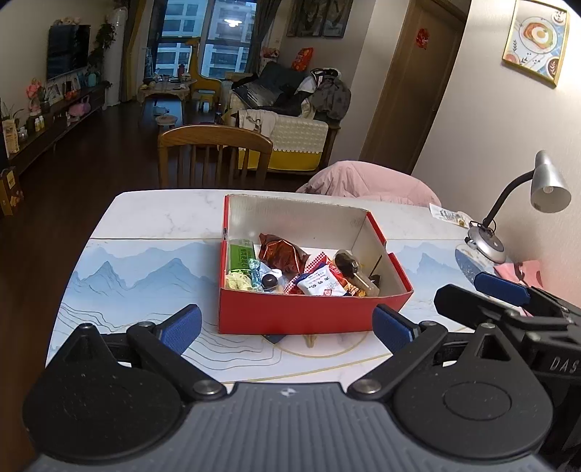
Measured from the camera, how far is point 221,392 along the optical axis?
0.191ft

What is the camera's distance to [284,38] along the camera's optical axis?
3.540 meters

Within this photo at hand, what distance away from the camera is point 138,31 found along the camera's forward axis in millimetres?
2950

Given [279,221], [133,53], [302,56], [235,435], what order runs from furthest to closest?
[133,53] > [302,56] > [279,221] > [235,435]

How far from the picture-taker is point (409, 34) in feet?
5.475

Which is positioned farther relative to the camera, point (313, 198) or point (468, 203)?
point (468, 203)

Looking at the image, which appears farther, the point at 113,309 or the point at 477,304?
the point at 113,309

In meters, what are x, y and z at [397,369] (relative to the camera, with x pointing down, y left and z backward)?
(0.036, -0.031, -0.066)

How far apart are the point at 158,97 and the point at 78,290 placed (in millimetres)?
3931

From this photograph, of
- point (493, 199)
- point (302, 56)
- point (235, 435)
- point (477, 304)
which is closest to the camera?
point (235, 435)

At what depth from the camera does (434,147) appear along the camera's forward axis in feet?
3.912

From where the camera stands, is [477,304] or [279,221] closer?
[477,304]

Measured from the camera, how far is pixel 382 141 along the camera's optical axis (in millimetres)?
2378

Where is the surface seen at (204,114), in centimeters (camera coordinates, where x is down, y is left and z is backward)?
(-191.6, 125.2, -364.5)

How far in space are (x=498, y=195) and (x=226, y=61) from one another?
15.528 feet

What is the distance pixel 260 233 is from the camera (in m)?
0.527

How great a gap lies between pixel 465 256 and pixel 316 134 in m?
1.644

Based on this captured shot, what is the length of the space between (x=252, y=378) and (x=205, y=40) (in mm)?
5103

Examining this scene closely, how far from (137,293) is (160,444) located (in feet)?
1.378

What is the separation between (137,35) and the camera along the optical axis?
2.983 metres

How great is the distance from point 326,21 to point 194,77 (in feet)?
8.490

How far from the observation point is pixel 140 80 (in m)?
3.575

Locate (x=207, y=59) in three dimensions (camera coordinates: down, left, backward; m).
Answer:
(-3.196, 1.409, -3.842)
